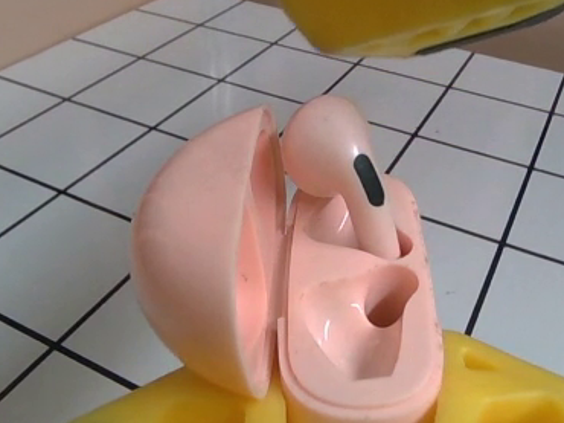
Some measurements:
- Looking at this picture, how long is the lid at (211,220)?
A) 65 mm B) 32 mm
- B
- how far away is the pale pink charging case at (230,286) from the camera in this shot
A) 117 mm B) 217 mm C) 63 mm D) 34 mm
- C
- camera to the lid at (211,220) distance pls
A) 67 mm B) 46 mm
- A
